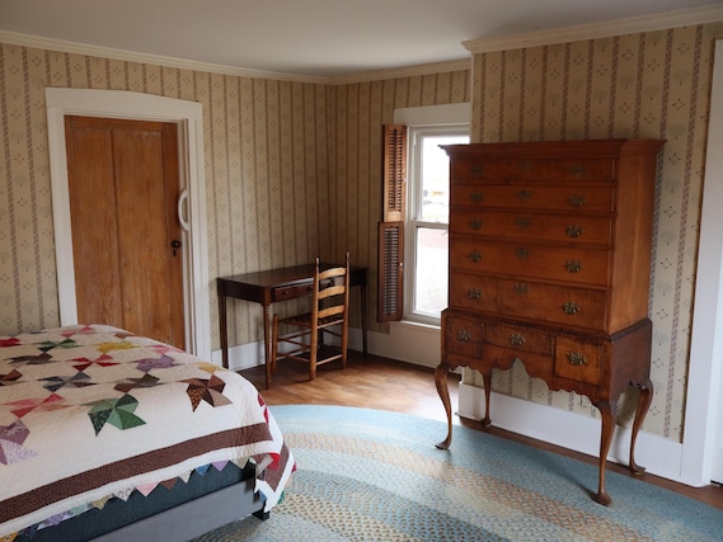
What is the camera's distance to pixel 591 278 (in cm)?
291

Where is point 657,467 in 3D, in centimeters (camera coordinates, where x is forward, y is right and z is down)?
(325, 149, 99)

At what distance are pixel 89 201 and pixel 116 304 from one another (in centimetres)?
70

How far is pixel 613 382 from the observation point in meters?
2.90

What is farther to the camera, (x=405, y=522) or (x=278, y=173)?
(x=278, y=173)

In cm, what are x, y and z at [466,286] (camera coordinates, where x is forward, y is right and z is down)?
(333, 54, 8)

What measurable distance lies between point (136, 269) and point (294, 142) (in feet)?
5.37

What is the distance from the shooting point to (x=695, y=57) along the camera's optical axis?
2979mm

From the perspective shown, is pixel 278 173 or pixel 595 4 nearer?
pixel 595 4

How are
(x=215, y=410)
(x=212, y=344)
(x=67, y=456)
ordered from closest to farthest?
1. (x=67, y=456)
2. (x=215, y=410)
3. (x=212, y=344)

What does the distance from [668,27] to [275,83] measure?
289 centimetres

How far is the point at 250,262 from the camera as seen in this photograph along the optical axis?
499 cm

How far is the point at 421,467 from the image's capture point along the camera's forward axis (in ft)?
10.7

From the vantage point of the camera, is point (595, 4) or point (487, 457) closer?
point (595, 4)

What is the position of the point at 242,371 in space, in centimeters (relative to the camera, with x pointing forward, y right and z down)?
(493, -91, 77)

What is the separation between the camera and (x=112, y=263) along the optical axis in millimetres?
4222

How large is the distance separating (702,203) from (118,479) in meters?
2.76

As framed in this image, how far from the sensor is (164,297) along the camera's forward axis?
453 cm

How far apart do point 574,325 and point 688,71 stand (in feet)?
4.26

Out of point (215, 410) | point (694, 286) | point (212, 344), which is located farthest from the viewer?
point (212, 344)

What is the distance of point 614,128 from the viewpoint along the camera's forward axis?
10.7 ft

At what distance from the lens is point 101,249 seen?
4.16 meters

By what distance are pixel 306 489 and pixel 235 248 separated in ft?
7.52
